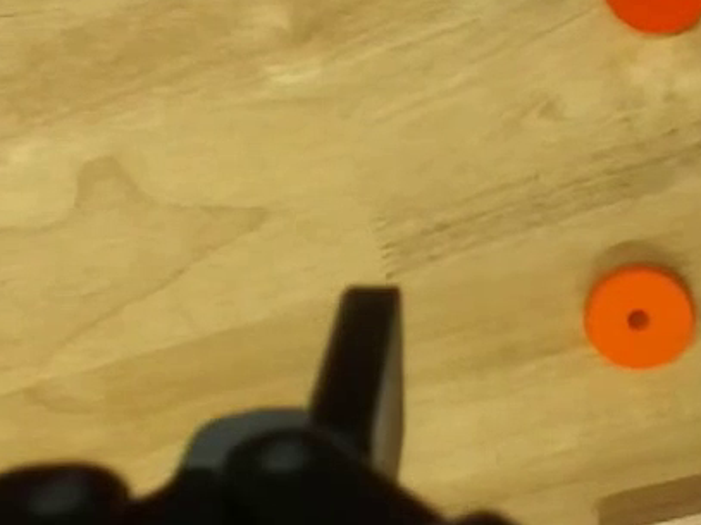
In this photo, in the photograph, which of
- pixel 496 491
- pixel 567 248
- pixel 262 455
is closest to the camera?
pixel 262 455

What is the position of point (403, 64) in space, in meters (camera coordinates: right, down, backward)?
(0.018, -0.066, -0.417)

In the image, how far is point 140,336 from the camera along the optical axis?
0.46 metres

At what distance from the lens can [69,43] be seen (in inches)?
17.06

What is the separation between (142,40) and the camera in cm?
42.9

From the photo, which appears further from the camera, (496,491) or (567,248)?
(496,491)

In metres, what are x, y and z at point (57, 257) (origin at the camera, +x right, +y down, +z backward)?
(-0.100, -0.002, -0.455)

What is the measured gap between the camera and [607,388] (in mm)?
437

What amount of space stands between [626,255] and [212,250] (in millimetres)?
142

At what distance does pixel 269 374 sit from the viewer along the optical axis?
1.493 feet

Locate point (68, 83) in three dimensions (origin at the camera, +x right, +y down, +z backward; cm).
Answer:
(-9.4, -6.1, -43.7)

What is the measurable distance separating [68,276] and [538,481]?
0.18 m

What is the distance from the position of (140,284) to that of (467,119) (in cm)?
12.9

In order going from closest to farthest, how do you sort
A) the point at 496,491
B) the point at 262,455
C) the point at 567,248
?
the point at 262,455 → the point at 567,248 → the point at 496,491

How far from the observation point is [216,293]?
450 mm

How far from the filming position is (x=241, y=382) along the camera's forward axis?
0.46m

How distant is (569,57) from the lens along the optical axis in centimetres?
40.8

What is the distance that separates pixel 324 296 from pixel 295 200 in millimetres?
35

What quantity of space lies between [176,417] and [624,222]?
0.17 metres

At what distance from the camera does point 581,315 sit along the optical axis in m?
0.43

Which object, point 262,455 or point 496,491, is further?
point 496,491

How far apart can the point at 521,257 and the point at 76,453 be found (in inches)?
6.97
